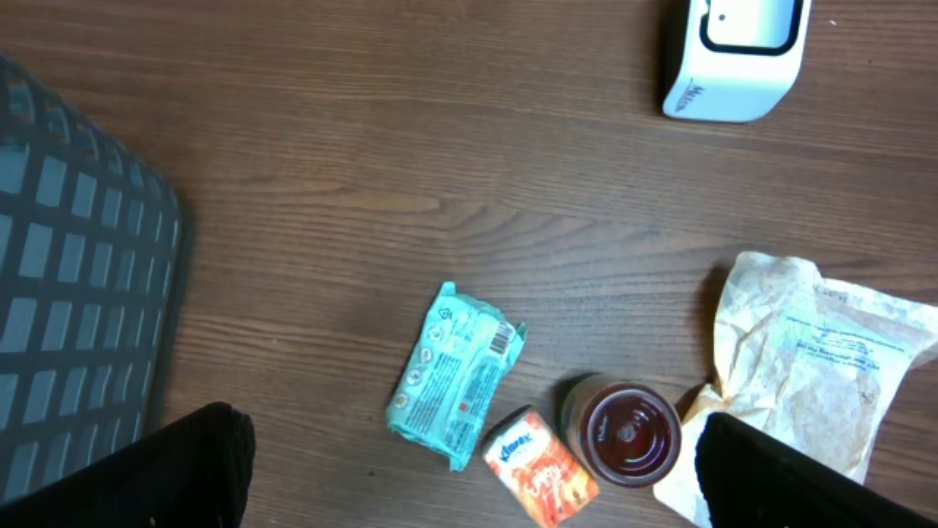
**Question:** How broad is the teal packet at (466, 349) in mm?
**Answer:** 67 mm

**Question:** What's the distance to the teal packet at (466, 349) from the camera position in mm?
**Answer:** 365 mm

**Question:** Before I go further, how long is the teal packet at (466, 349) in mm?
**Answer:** 114 mm

